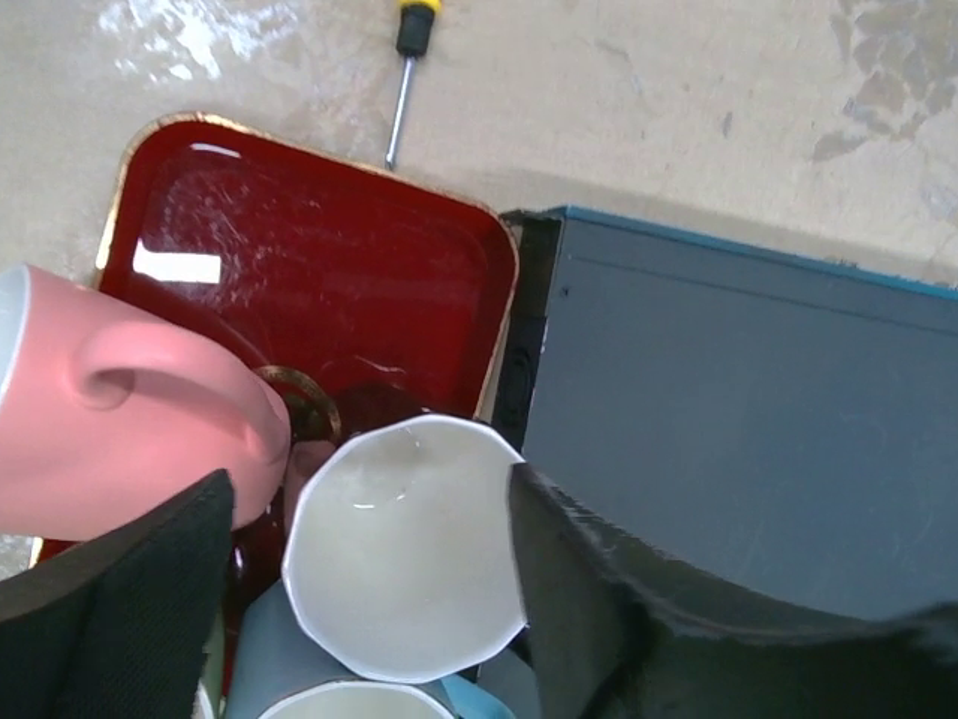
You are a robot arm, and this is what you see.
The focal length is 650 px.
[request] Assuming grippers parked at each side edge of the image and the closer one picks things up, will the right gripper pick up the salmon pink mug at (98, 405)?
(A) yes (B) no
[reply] B
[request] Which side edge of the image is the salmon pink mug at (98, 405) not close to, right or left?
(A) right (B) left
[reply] A
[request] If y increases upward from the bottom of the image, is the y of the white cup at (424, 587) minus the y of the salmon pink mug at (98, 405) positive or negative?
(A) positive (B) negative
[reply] B
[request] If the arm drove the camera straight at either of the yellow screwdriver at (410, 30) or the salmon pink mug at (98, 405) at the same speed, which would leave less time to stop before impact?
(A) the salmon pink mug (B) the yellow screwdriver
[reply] A
